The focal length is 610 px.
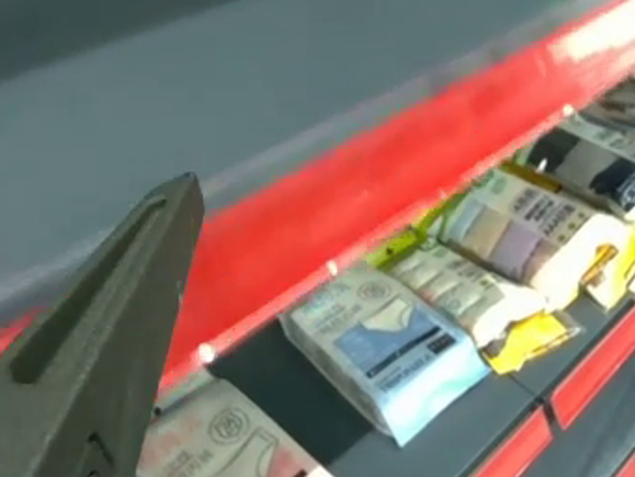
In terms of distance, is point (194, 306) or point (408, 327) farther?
point (408, 327)

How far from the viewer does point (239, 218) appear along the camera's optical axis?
20.9 centimetres

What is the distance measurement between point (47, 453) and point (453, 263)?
65.5 centimetres

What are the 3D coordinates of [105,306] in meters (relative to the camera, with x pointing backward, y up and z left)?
(-0.097, -0.010, 0.031)

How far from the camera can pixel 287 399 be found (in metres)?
0.643

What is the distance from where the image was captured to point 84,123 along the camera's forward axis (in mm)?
254

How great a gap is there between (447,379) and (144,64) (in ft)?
1.392

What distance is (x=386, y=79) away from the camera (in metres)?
0.246

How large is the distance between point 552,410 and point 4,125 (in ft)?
1.765

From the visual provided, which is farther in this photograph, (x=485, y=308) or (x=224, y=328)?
(x=485, y=308)

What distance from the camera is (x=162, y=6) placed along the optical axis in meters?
0.343

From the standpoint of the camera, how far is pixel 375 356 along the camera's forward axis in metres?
0.606

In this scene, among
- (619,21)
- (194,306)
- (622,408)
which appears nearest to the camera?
(194,306)

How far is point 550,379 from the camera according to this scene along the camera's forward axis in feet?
2.011

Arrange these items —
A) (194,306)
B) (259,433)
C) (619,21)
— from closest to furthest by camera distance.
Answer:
(194,306) < (619,21) < (259,433)

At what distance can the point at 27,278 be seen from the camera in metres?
0.188

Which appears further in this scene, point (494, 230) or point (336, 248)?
point (494, 230)

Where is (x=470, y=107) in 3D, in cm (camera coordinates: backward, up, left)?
(-25.5, 5.6, -6.6)

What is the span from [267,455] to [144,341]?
1.602 feet

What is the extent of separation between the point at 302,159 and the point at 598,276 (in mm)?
552

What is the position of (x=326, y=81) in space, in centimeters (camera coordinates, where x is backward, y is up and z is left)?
(-25.3, 6.5, -0.4)

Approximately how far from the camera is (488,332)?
616 millimetres

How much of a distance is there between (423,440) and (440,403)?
3.8 centimetres
